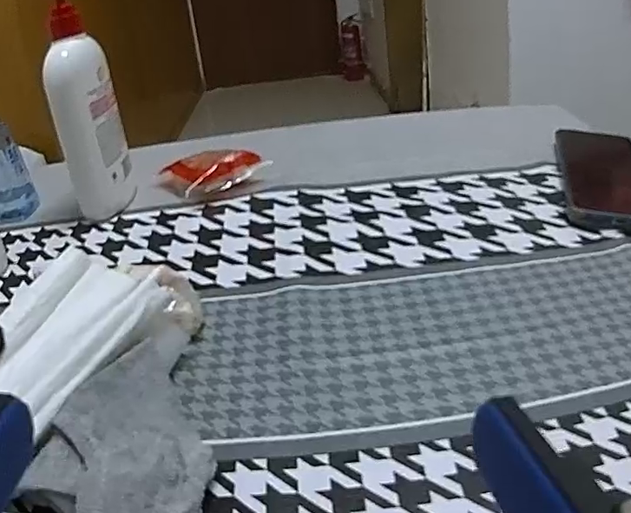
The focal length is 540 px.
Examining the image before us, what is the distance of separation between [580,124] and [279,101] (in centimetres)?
304.3

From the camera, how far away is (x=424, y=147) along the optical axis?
462 mm

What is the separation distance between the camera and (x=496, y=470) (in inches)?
3.93

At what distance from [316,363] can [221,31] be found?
12.537ft

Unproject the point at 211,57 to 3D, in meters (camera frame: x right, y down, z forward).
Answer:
(-0.751, -1.481, 3.712)

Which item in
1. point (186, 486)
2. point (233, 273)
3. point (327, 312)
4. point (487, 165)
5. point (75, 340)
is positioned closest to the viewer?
point (186, 486)

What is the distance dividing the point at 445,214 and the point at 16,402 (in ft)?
1.01

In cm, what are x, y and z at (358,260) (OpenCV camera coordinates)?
(2.6, 0.3, 32.0)

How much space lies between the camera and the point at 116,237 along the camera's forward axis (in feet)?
1.23

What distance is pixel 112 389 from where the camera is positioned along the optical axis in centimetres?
20.7

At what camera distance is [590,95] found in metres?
1.28

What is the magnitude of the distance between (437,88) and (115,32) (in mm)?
1343

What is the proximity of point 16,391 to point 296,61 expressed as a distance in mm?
3868

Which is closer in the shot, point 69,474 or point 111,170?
point 69,474

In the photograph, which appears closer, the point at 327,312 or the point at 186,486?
the point at 186,486

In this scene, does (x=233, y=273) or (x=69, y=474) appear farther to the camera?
(x=233, y=273)

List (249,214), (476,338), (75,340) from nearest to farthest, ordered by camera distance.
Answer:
(75,340), (476,338), (249,214)

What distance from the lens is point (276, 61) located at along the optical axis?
375.2 centimetres

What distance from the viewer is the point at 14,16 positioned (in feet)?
3.86

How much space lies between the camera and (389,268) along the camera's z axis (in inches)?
12.20

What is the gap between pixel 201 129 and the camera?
3.04m

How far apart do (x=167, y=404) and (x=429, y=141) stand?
35.5 cm

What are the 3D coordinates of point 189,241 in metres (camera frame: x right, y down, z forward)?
(-0.086, -0.010, 0.359)
